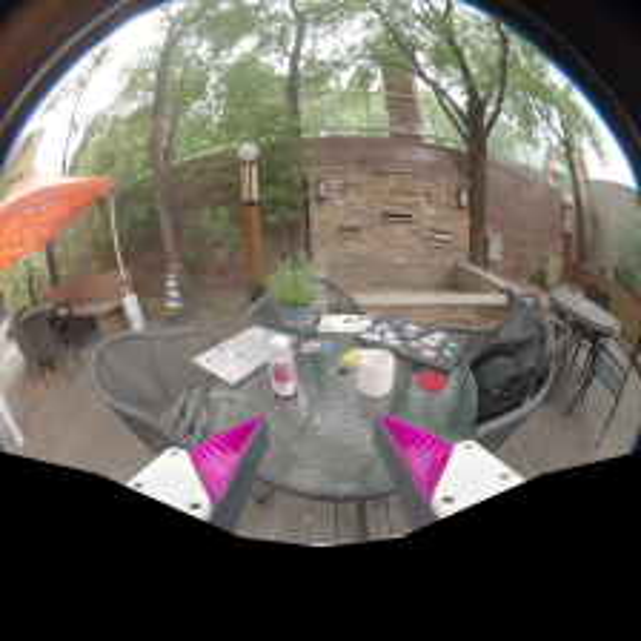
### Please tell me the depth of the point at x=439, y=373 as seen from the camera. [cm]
about 67.3 cm

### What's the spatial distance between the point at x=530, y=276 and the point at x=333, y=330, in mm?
about 4708 mm

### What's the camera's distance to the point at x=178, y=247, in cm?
about 298.4 cm

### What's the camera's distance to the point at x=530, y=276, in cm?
about 341.4 cm

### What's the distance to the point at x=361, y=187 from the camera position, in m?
about 3.042 m

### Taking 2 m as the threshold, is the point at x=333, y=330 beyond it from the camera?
no

